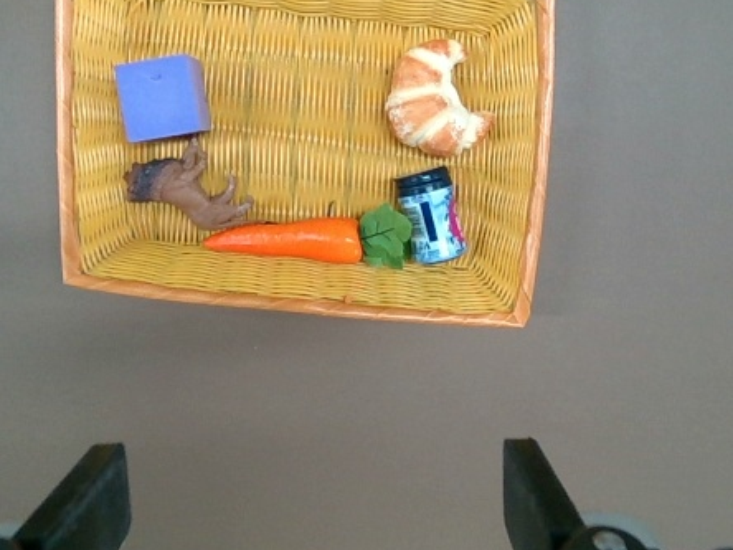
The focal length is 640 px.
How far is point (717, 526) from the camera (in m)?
0.62
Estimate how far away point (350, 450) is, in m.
0.60
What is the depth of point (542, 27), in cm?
50.1
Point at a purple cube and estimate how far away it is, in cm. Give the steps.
Position in the image: (160, 90)
Edge pixels: (121, 104), (203, 91)
Size in pixels = sqrt((203 - 121)^2 + (104 - 91)^2) = 83 px
True size: about 6.4 cm
Distance = focal length * true size / size in pixels = 640 * 6.4 / 83 = 49.3 cm
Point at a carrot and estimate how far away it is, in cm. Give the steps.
Position in the image: (321, 238)
Edge pixels: (205, 240), (360, 240)
Size in pixels = 360 - 205 = 155 px
True size: about 13.7 cm
Distance = focal length * true size / size in pixels = 640 * 13.7 / 155 = 56.6 cm
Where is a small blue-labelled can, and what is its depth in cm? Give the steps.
Position in the image: (425, 194)
Edge pixels: (420, 172), (443, 261)
Size in pixels = sqrt((443 - 420)^2 + (261 - 172)^2) = 92 px
True size: about 7.8 cm
Distance = focal length * true size / size in pixels = 640 * 7.8 / 92 = 54.3 cm
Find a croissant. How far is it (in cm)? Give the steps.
Position in the image: (428, 114)
Edge pixels: (410, 50), (458, 154)
Size in pixels = sqrt((458 - 410)^2 + (154 - 50)^2) = 115 px
True size: about 9.4 cm
Distance = focal length * true size / size in pixels = 640 * 9.4 / 115 = 52.3 cm
